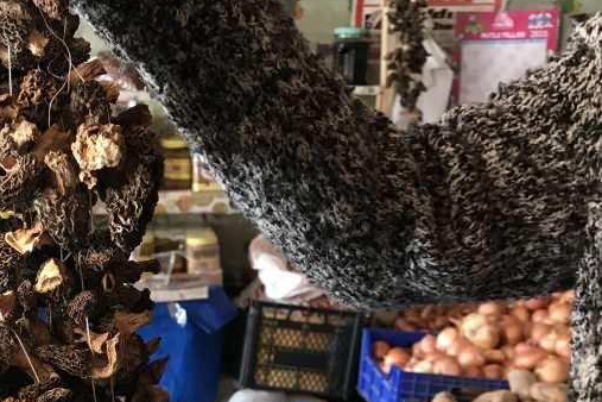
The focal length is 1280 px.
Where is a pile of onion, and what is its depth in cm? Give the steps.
Pixel: (494, 343)
Endpoints: (375, 359), (570, 331)
Size in the image = √((570 − 375)² + (359 − 331)²) = 197 px
Real size ≈ 37.1 cm
Distance = focal length × real size ÷ size in the image = 1280 × 37.1 ÷ 197 = 241.1 cm
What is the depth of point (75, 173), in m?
1.06
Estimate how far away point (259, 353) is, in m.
2.66
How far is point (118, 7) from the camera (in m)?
1.04
